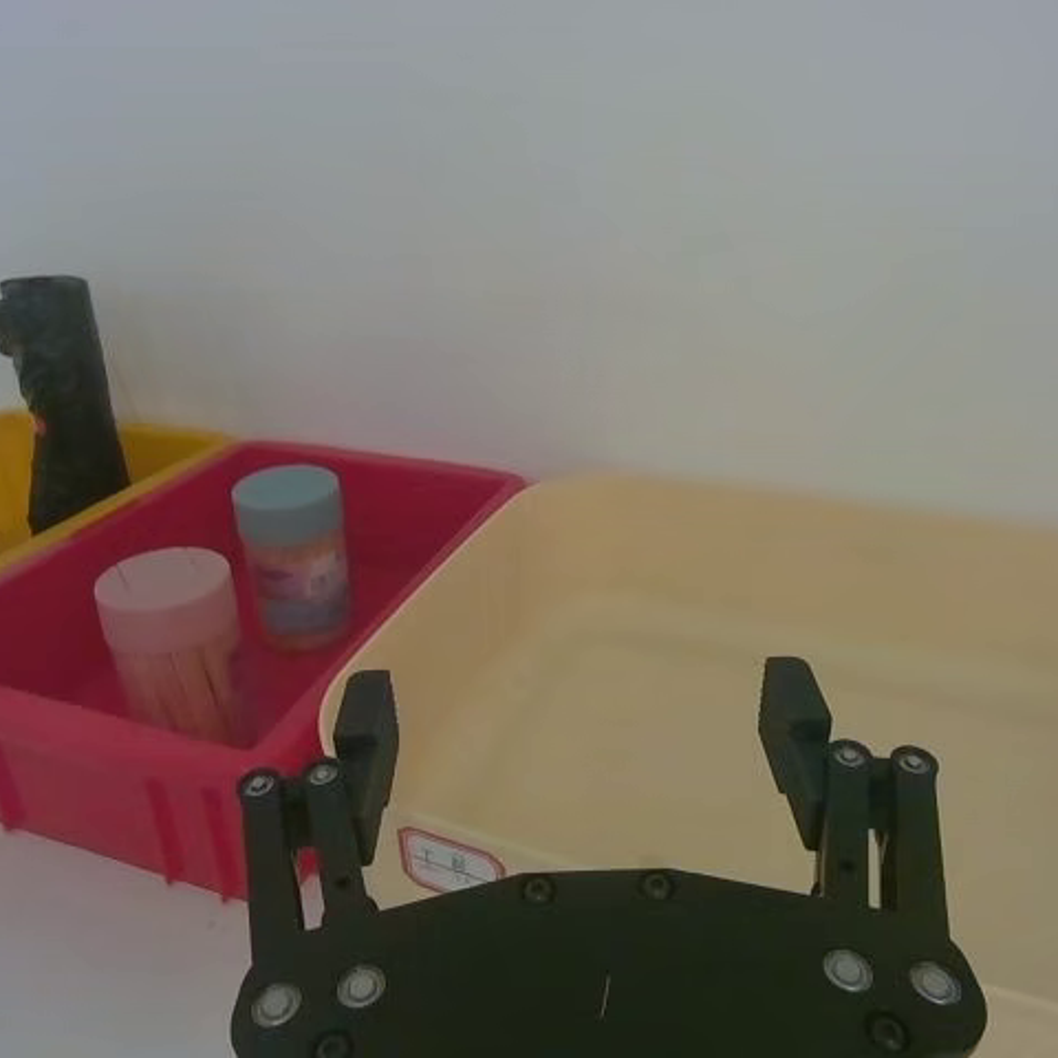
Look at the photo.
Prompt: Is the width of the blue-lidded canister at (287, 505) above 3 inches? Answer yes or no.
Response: no

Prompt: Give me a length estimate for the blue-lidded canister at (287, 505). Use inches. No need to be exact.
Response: 3 inches

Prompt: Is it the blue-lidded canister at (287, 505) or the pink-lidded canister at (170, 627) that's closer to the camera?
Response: the pink-lidded canister

